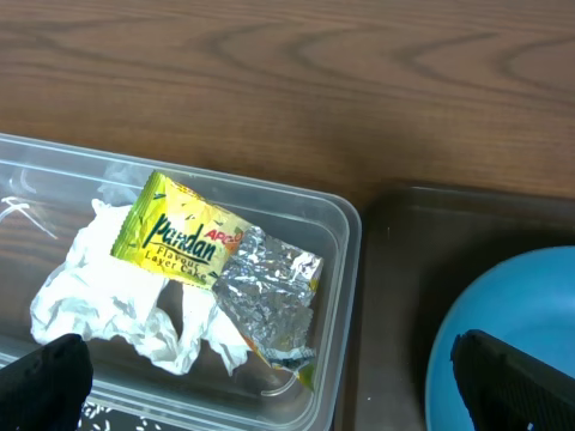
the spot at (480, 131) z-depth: 35 cm
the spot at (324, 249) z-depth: 26 cm
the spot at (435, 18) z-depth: 41 cm
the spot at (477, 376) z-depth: 9 cm
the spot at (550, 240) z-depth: 31 cm
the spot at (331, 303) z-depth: 23 cm
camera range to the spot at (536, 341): 28 cm
